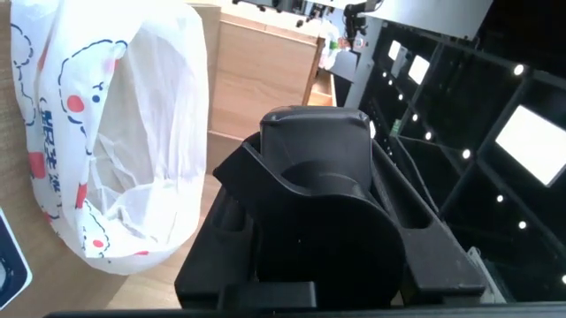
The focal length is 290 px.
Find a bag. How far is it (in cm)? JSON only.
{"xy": [115, 140], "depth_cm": 40.8}
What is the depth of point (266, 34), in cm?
72.1
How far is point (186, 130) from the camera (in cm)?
43.5
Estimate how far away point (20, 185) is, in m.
0.280
